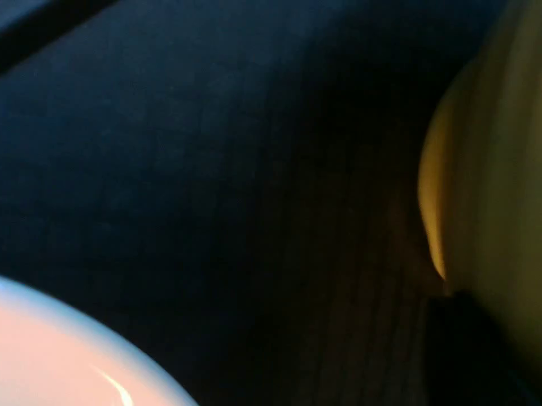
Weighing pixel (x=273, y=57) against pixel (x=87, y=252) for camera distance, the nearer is pixel (x=87, y=252).
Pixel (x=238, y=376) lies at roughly 136 millimeters from the camera.
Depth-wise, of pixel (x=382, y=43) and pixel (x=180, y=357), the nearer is pixel (x=180, y=357).
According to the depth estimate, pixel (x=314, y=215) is 146 millimeters from the camera.
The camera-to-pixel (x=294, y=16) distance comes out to 139 millimeters.
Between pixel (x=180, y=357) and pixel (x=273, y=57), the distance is 81 millimeters.
